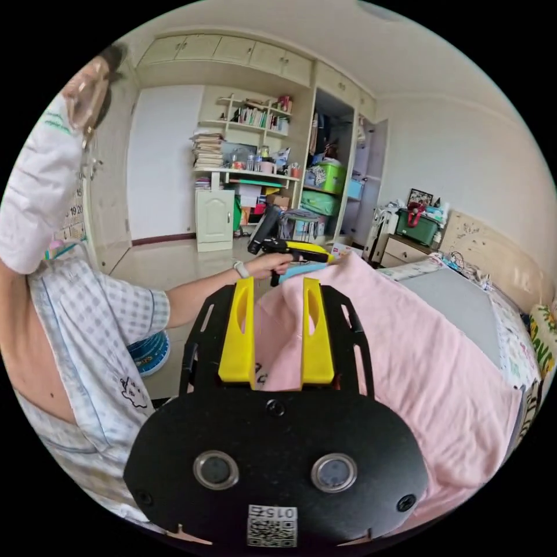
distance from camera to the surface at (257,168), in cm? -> 174.0 centimetres
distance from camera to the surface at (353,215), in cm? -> 287.3 centimetres
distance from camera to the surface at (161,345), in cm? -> 65.7 centimetres
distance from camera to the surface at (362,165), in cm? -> 233.4 centimetres
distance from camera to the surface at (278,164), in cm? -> 202.0 centimetres
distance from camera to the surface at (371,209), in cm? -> 246.3 centimetres
